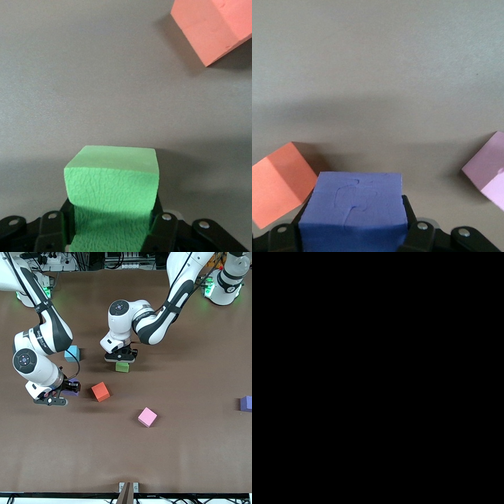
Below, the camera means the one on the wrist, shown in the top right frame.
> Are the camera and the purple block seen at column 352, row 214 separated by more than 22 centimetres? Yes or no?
no
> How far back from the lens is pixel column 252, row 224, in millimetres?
~305 millimetres
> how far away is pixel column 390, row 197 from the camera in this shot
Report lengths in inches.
~5.2 inches
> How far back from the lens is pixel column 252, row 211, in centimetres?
~23.5 centimetres
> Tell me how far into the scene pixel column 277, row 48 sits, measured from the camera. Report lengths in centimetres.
~25.5 centimetres
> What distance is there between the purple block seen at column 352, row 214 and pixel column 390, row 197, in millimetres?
~26 millimetres
